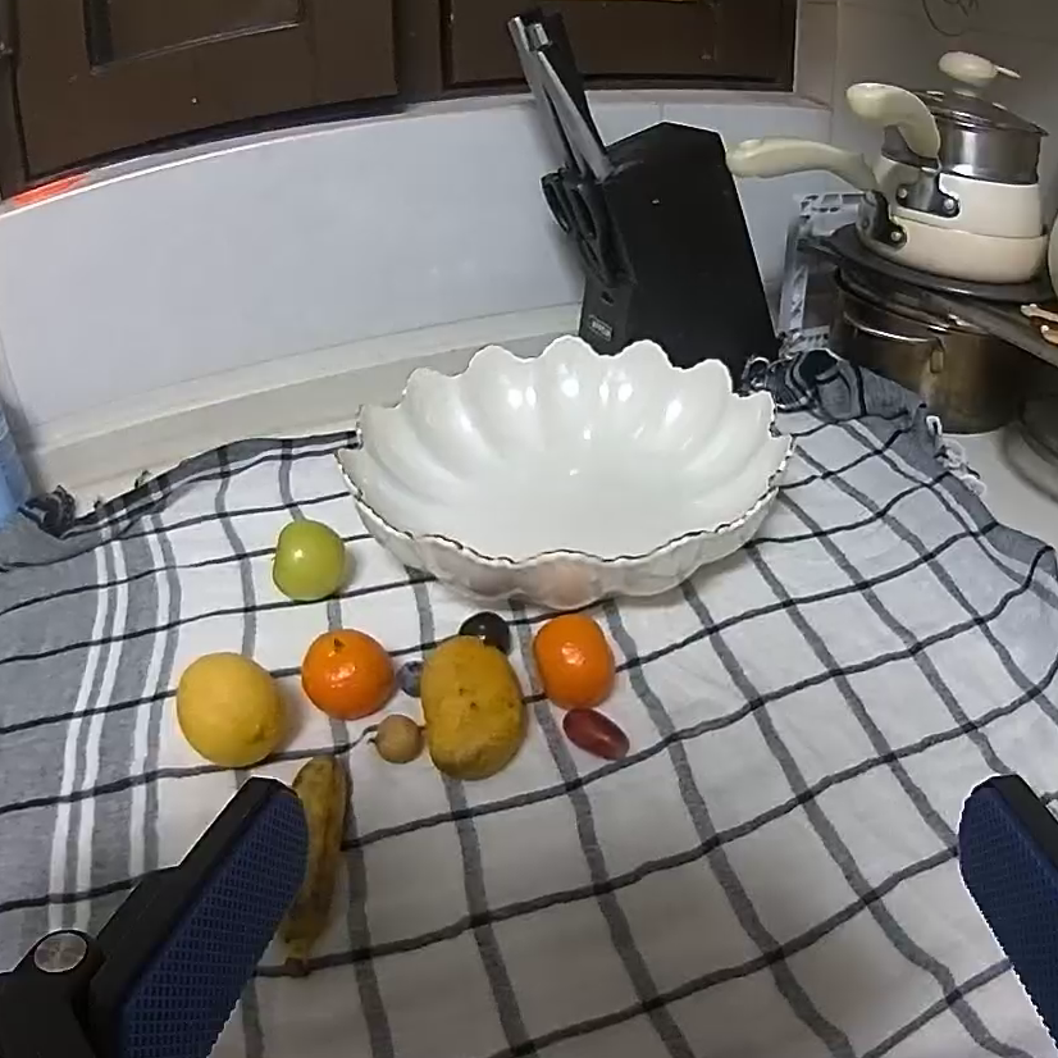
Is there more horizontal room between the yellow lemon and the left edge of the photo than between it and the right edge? No.
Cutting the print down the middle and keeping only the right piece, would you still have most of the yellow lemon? No.
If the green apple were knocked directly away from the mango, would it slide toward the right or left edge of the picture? Left.
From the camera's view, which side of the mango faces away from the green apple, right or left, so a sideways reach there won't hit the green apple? Right.
